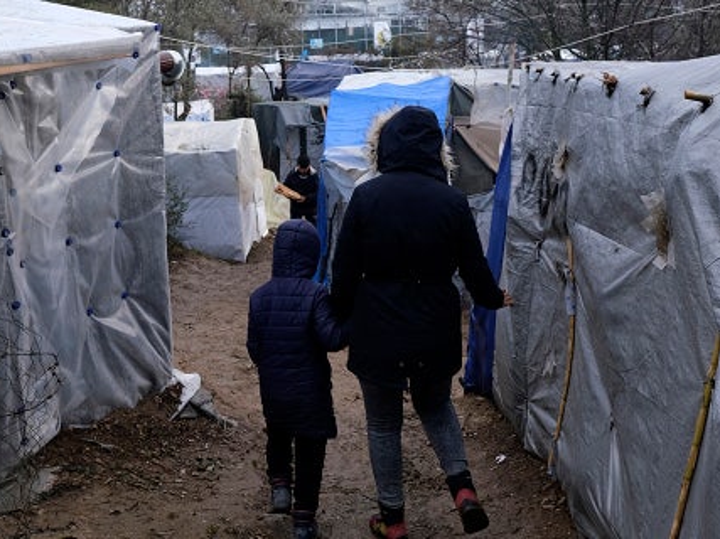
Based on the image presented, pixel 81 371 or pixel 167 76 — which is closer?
pixel 81 371

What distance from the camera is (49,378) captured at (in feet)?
19.0

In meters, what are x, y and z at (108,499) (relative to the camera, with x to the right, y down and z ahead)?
(-1.28, 1.17, 5.41)

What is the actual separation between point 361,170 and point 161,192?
5.72 meters

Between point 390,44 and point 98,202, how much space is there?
36.8 m

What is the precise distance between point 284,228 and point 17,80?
175 centimetres

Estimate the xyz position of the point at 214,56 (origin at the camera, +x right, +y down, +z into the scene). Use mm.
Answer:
(-6300, -9266, 46184)

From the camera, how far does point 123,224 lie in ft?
22.2

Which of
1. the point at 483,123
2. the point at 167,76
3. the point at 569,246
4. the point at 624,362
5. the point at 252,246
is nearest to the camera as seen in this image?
the point at 624,362

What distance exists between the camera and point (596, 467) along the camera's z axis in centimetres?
463

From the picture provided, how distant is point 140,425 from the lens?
6547 millimetres

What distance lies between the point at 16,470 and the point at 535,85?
144 inches

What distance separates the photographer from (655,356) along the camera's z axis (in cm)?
383

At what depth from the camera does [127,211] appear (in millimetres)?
6785

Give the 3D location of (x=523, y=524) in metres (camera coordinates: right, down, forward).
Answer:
(0.79, 1.24, 5.16)

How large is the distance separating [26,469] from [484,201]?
6.60m

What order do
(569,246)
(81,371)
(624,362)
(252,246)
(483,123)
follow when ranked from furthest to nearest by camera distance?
(252,246) → (483,123) → (81,371) → (569,246) → (624,362)

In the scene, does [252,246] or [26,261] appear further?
[252,246]

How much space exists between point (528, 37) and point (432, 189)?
1509cm

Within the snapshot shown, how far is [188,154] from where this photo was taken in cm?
1596

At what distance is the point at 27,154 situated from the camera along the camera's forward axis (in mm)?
5596

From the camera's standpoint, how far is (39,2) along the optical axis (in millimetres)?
6903

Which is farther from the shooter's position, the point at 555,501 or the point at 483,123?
the point at 483,123
